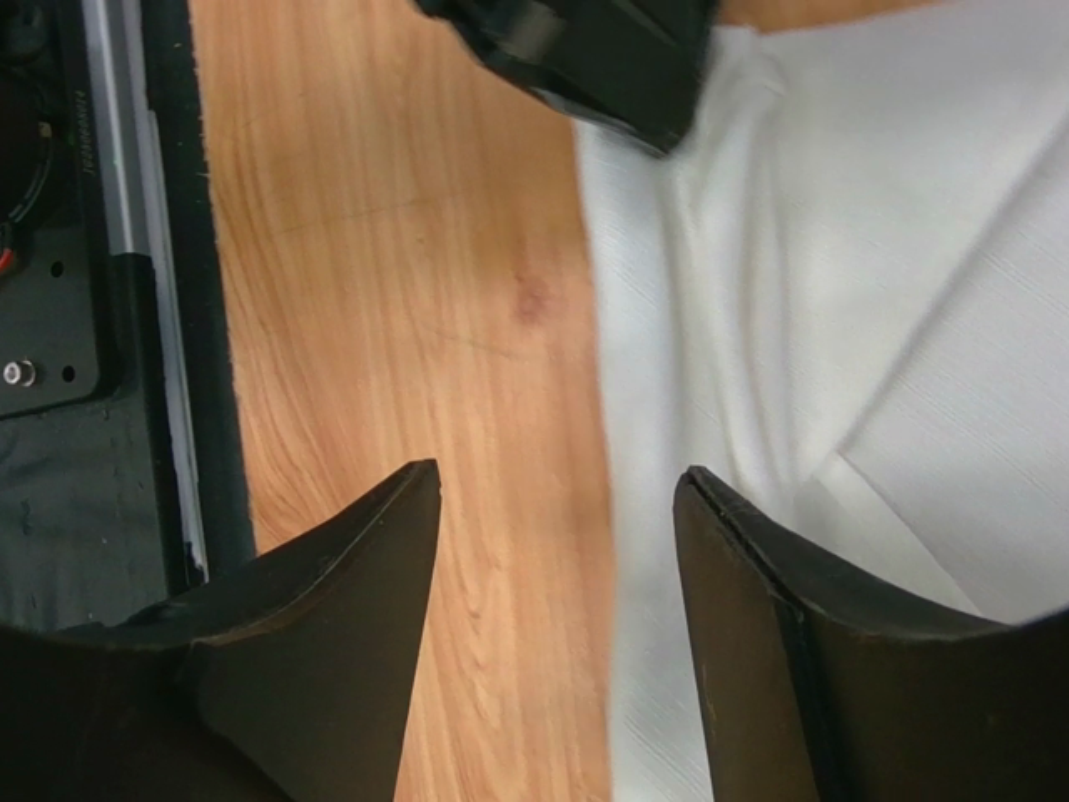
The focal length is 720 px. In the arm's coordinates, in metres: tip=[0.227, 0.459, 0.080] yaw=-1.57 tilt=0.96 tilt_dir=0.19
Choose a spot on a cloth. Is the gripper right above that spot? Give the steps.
Cloth: at (937, 258)
Spot straight below the gripper: (616, 467)
Gap right in the image ≈ 0.088 m
Gap up in the image ≈ 0.055 m
Image right, in the arm's axes = (cos(yaw), sin(yaw)) = (cos(-1.57), sin(-1.57)) = (0.001, -1.000)
Image up, in the arm's axes = (-sin(yaw), cos(yaw)) = (1.000, 0.001)
Move = gap right × image right + gap up × image up = 0.088 × (0.001, -1.000) + 0.055 × (1.000, 0.001) = (0.055, -0.088) m
Target = tip + move = (0.227, 0.459) + (0.055, -0.088) = (0.282, 0.371) m
Length of the move = √(0.055² + (-0.088)²) = 0.104 m
Lined up (within 0.02 m)? 0.104 ≥ 0.02, so no
